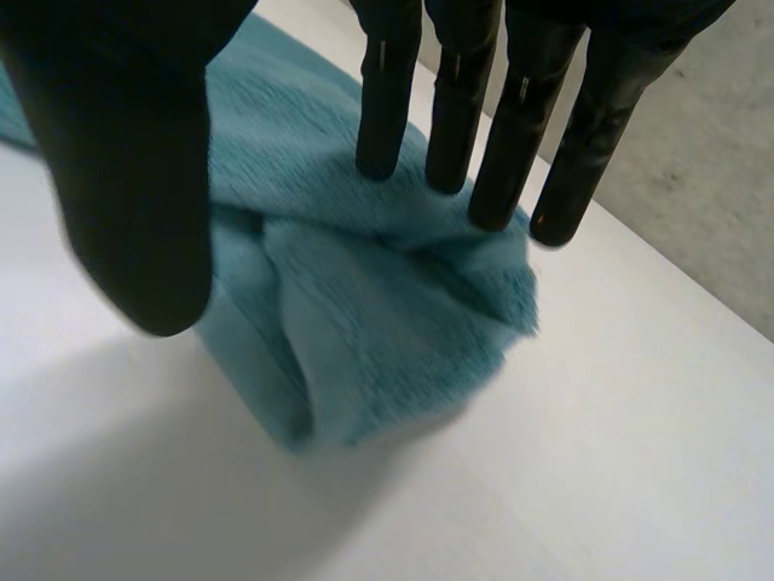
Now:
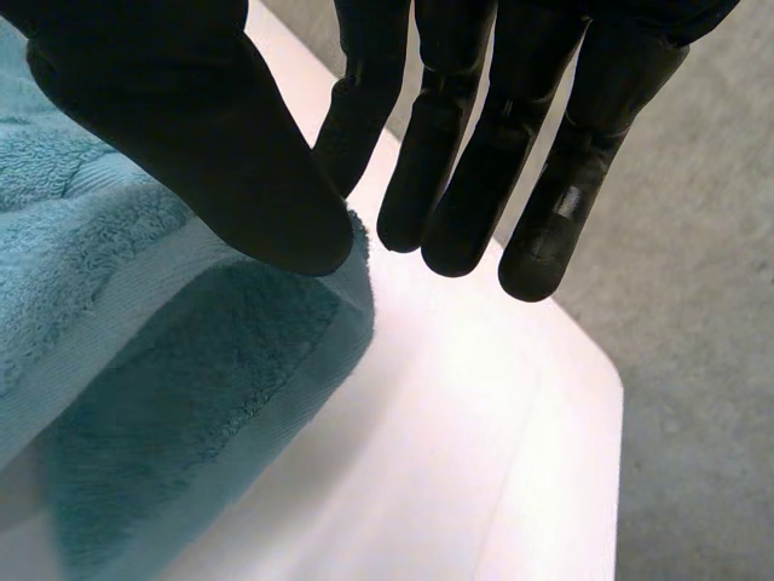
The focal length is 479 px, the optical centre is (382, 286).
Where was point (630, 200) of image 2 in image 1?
out of view
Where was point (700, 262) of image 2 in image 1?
out of view
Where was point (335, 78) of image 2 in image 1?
[542, 160]
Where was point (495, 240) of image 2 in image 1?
[748, 324]
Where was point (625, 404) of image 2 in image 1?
out of view
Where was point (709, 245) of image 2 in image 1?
out of view
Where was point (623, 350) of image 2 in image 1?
out of view
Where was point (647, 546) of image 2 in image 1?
out of view
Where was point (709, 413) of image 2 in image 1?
out of view
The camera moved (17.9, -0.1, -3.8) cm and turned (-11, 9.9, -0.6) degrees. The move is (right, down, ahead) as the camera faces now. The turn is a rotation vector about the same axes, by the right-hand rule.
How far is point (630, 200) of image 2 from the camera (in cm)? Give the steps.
Same point in image 1: out of view, so can't triangulate
Depth ≈ 58.1 cm
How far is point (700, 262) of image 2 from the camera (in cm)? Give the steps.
Same point in image 1: out of view, so can't triangulate
Depth ≈ 57.3 cm
